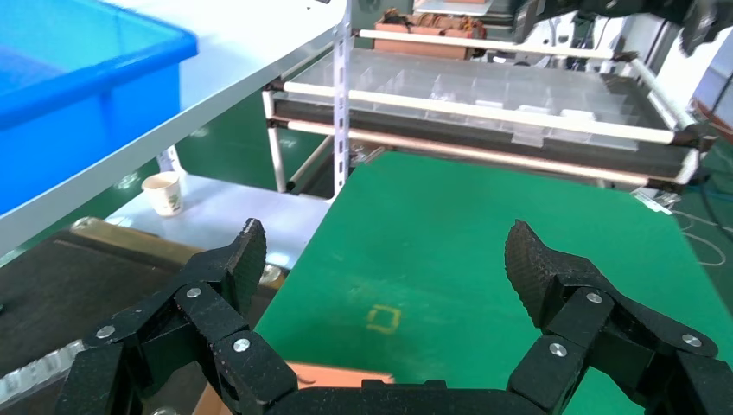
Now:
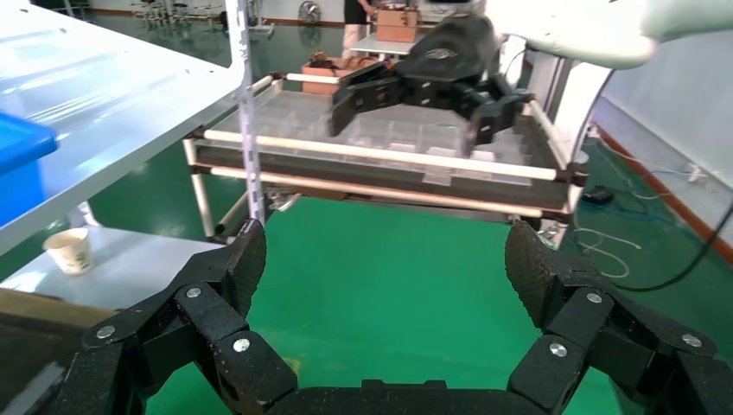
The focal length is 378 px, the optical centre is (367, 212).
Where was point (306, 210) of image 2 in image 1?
[388, 165]
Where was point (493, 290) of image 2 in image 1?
[603, 257]
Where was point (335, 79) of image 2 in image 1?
[410, 36]
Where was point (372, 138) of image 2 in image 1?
[455, 95]
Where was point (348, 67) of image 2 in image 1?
[422, 24]
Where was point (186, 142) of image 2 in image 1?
[264, 94]
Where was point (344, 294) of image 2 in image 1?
[438, 248]
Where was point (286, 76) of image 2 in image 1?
[359, 33]
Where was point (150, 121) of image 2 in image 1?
[258, 51]
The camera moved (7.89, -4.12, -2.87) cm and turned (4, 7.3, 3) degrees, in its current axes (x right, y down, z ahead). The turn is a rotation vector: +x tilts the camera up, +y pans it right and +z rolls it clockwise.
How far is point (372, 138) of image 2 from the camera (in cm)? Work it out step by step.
Same point in image 1: (455, 95)
Lens distortion: small
With the camera's turn undone = (455, 95) rotated by (-4, -7.3, -3) degrees = (399, 122)
Parallax in x = 399 - 372 = 27 px
Pixels from centre = 399 - 367 = 32 px
Depth = (focal length * move right - pixels from centre * move ahead) / parallax = (378 * 7.89 - 32 * (-2.87)) / 27 = (2982.42 - (-91.84)) / 27 = 3074.26 / 27 = 113.9 cm
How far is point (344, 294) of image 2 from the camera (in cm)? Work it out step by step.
Same point in image 1: (438, 248)
Lens distortion: small
With the camera's turn undone = (438, 248) rotated by (-4, -7.3, -3) degrees = (392, 272)
Parallax in x = 392 - 344 = 48 px
Pixels from centre = 392 - 367 = 25 px
Depth = (focal length * move right - pixels from centre * move ahead) / parallax = (378 * 7.89 - 25 * (-2.87)) / 48 = (2982.42 - (-71.75)) / 48 = 3054.17 / 48 = 63.6 cm
